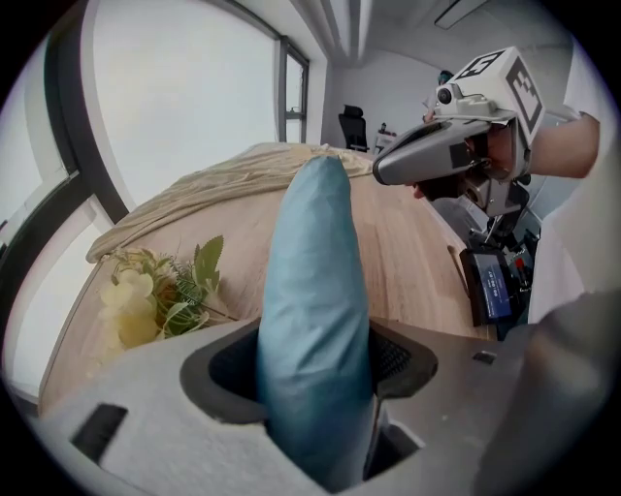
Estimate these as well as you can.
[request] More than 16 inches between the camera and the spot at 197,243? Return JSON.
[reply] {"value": false}
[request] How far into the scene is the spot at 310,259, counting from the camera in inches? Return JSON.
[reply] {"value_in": 3.1}
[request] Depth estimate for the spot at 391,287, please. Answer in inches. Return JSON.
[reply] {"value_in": 6.6}
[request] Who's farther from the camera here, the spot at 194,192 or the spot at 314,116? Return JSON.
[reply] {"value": "spot at 314,116"}
